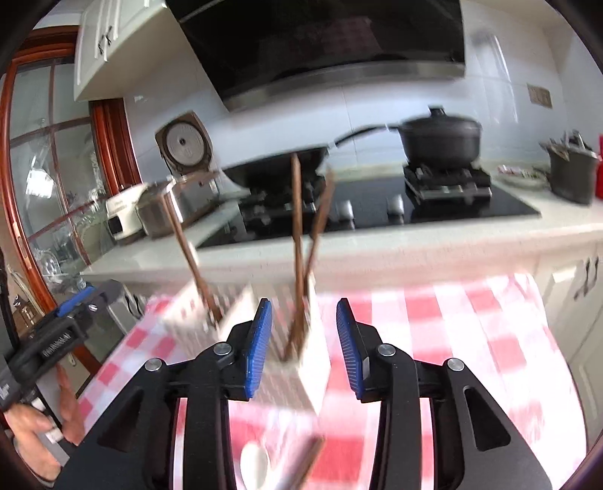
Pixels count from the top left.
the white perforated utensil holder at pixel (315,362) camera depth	8.4 in
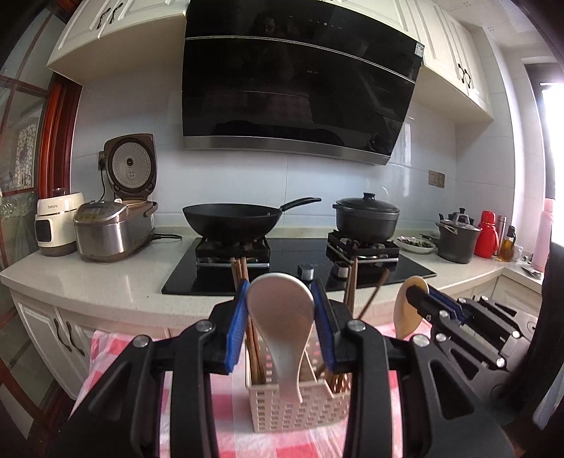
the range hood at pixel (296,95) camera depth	26.3 in
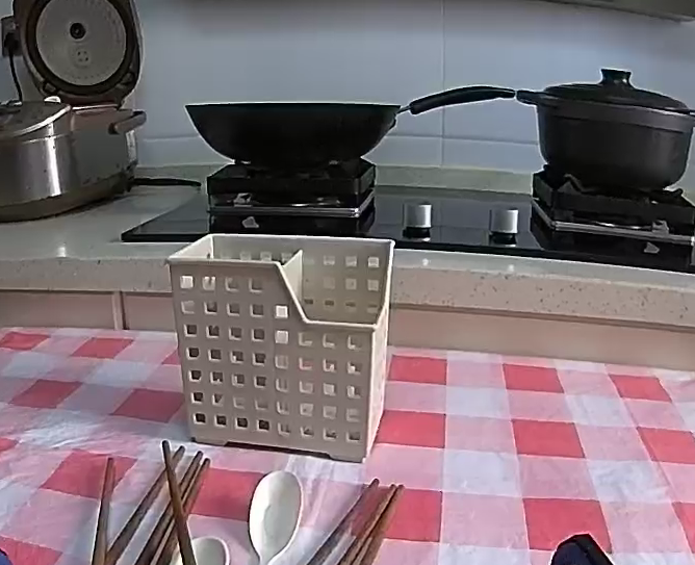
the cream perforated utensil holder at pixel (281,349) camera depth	17.2 in
